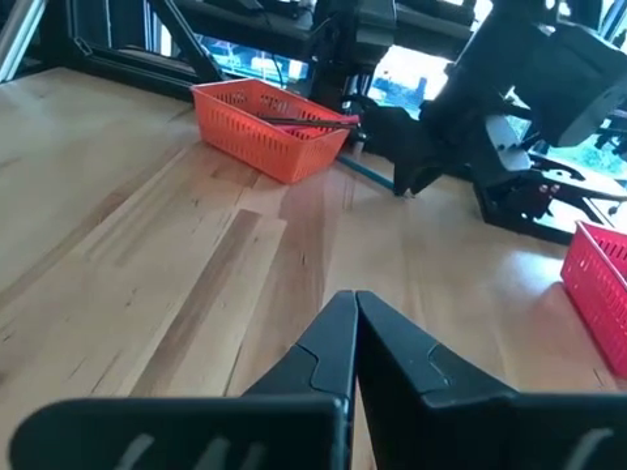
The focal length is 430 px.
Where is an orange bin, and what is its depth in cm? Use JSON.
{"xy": [291, 152], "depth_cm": 41.5}
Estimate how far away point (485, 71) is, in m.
0.383
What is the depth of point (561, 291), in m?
0.395
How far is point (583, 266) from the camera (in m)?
0.372
